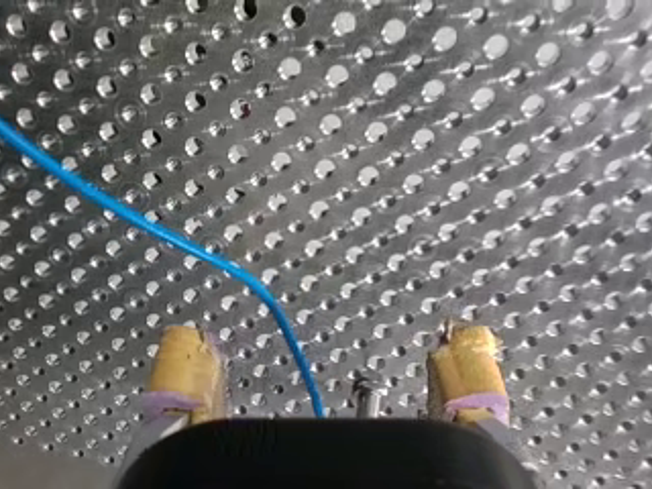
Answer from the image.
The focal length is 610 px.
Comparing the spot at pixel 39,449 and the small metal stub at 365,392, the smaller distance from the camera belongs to the small metal stub at 365,392.
